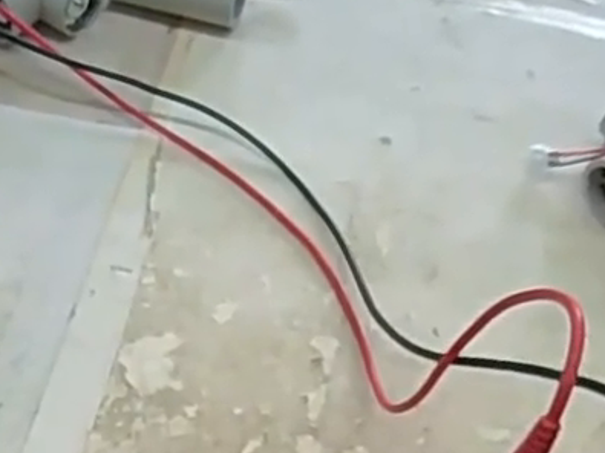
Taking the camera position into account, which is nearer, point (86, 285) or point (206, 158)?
point (86, 285)

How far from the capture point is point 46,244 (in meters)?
0.426

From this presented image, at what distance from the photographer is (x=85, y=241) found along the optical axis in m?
0.430

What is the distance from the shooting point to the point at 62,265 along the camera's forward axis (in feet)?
1.384

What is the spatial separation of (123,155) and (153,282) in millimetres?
71

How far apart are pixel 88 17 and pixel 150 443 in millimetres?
249

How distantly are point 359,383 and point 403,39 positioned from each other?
0.688 ft

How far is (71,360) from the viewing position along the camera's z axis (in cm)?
39.6

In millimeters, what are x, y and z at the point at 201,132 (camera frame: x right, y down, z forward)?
(-51, -46, 477)

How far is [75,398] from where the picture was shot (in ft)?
1.270

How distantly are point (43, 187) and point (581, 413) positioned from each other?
254 mm

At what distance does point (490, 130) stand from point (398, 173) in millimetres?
58

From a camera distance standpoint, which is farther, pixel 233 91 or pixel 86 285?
pixel 233 91

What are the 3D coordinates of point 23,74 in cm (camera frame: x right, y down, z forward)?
(-14.3, -7.8, 48.3)

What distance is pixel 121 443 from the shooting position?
380mm

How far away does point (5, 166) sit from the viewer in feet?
1.452

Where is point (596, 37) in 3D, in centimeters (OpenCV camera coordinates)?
(15.5, -10.1, 55.2)

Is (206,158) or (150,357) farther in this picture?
(206,158)

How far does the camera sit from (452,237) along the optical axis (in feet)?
1.513

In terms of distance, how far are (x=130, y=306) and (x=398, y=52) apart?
20.9cm

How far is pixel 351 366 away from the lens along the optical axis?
1.354 ft
